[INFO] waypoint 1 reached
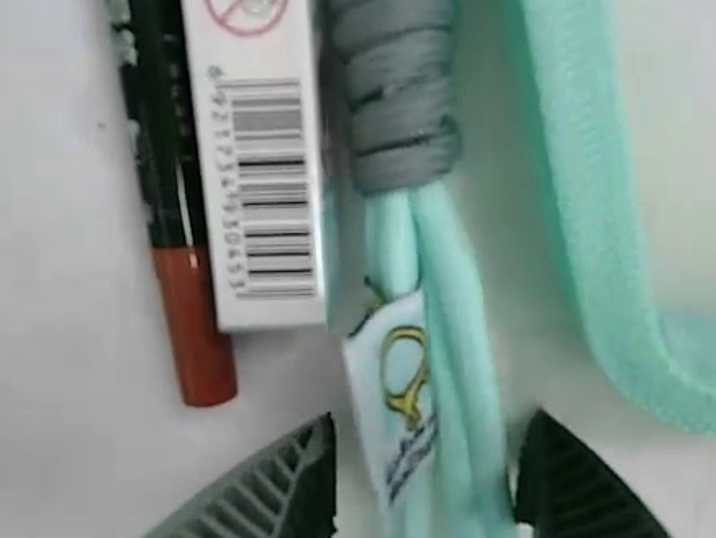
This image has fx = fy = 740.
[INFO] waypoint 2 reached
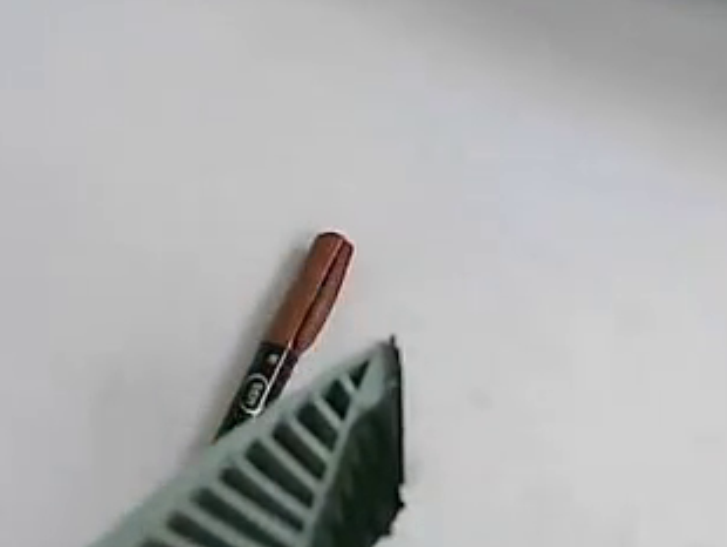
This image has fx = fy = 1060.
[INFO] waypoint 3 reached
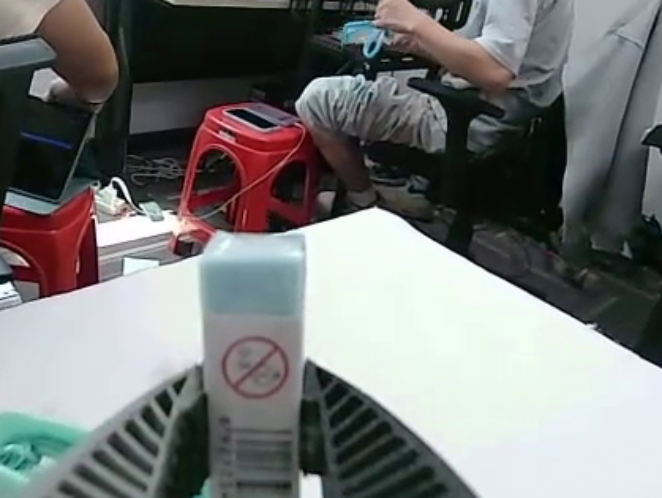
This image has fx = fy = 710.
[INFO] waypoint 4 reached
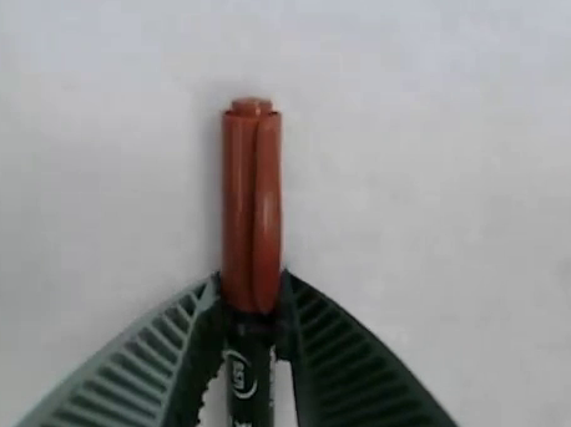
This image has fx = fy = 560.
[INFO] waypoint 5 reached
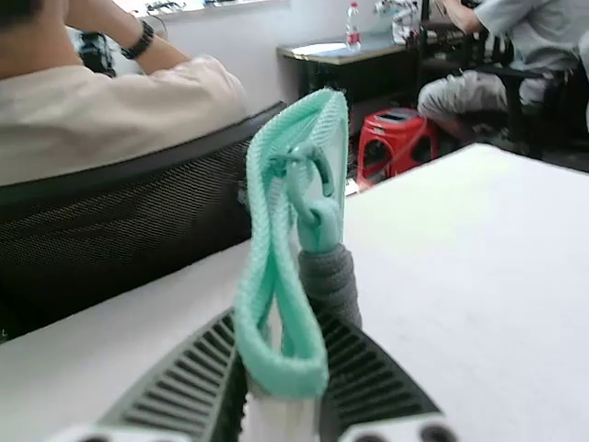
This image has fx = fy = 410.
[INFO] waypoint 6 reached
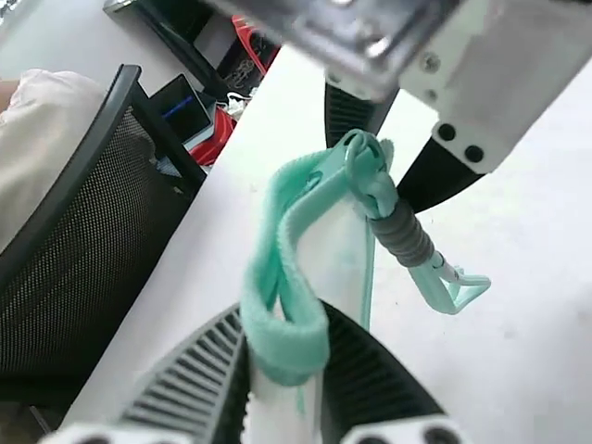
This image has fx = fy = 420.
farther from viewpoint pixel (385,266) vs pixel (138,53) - pixel (138,53)
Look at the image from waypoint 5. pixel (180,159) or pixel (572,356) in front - pixel (572,356)
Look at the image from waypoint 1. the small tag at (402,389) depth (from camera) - 12 centimeters
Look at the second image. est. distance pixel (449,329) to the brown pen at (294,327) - 5 centimeters
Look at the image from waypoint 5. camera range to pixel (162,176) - 50 centimeters
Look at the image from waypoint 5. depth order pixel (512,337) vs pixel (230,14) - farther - pixel (230,14)
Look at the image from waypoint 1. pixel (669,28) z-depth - 12 centimeters
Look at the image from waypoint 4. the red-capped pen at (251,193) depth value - 11 centimeters
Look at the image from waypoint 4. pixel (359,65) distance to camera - 12 centimeters
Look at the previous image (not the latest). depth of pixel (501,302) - 44 centimeters
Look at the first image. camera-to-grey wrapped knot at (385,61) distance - 11 centimeters
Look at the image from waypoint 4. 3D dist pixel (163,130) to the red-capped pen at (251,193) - 3 centimeters
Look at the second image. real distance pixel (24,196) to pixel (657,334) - 20 centimeters
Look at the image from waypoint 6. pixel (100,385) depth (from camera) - 54 centimeters
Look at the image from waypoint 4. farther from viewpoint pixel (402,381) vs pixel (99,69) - pixel (99,69)
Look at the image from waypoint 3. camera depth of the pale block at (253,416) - 12 centimeters
